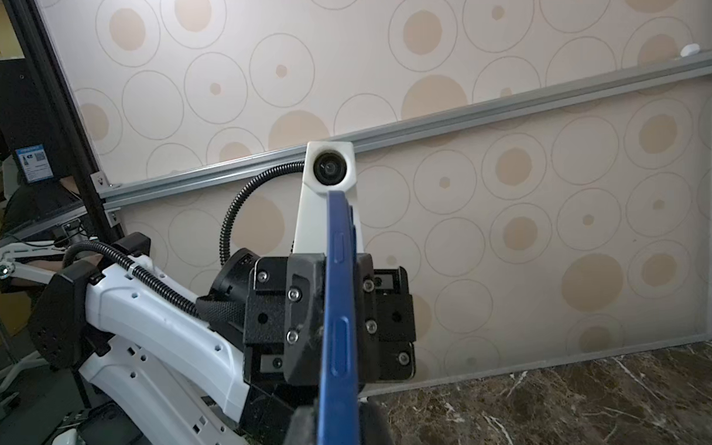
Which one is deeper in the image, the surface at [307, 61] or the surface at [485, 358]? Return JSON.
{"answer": "surface at [485, 358]"}
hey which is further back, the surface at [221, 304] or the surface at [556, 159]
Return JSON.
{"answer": "surface at [556, 159]"}
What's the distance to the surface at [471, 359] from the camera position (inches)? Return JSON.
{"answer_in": 30.2}
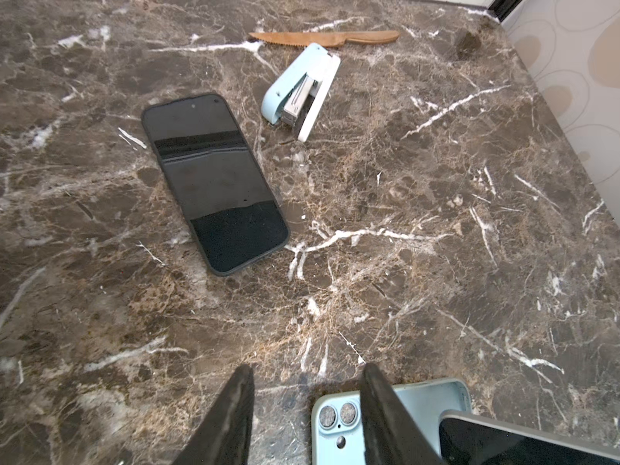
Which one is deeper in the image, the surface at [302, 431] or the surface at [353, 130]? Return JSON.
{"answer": "surface at [353, 130]"}
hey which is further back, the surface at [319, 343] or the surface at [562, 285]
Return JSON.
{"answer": "surface at [562, 285]"}
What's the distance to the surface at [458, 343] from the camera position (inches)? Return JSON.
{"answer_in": 10.2}
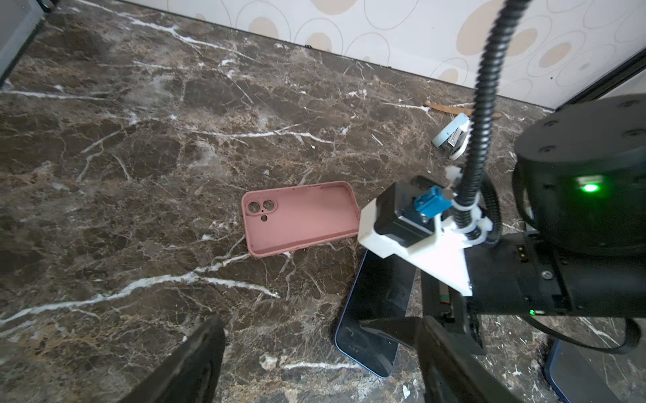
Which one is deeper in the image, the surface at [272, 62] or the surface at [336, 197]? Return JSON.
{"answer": "surface at [272, 62]"}
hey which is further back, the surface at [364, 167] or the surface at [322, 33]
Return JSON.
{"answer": "surface at [322, 33]"}
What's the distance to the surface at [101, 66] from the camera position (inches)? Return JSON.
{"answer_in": 11.7}
